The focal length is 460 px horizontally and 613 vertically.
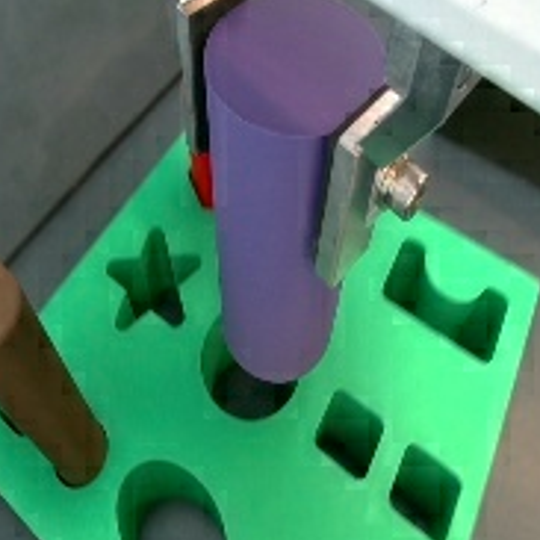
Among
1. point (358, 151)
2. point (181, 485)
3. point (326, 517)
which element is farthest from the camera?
point (181, 485)

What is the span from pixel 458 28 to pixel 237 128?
6.1 centimetres

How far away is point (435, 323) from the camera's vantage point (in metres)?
0.279

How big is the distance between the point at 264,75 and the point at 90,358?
0.544ft

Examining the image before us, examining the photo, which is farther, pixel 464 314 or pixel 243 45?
pixel 464 314

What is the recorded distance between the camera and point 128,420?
0.226 m

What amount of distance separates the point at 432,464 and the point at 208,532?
4.73 inches

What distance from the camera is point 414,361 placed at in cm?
24.4

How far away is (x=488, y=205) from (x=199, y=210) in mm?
222

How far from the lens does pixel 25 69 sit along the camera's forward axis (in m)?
0.332

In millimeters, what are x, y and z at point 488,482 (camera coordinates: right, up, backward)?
(124, -91, -267)

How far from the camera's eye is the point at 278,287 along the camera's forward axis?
0.501ft

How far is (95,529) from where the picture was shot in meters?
0.203

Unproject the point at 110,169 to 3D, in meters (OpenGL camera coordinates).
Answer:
(-0.130, 0.061, -0.369)

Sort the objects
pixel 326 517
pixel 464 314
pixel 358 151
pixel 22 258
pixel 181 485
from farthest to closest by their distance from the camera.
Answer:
pixel 22 258 > pixel 464 314 > pixel 181 485 > pixel 326 517 > pixel 358 151

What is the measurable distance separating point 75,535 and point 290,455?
10.2 cm

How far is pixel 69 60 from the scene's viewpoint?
1.159ft

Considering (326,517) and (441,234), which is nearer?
(326,517)

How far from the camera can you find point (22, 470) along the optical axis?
21.3cm

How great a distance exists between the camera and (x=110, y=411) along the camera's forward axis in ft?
0.748

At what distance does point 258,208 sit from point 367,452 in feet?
0.525

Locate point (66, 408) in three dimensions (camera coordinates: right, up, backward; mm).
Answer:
(-80, -41, -175)
